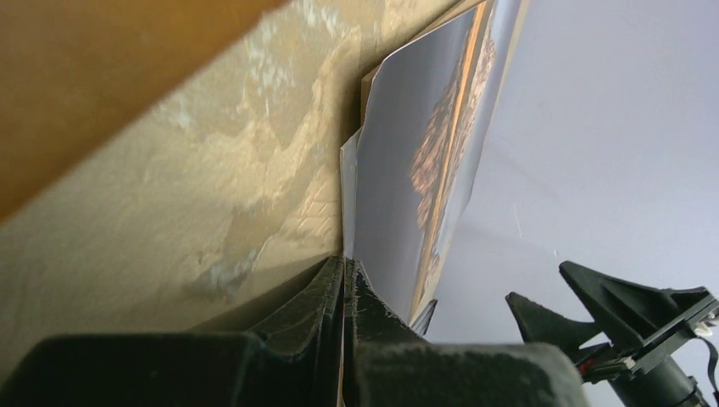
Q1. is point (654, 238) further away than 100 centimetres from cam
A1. Nope.

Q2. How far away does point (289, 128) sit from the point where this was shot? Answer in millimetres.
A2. Somewhere near 94 millimetres.

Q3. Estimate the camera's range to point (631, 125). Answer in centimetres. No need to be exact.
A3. 58 centimetres from the camera.

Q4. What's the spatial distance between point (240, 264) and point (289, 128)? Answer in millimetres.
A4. Looks like 37 millimetres.

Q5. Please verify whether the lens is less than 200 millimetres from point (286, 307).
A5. Yep.

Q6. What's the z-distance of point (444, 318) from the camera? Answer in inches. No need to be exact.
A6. Approximately 27 inches.

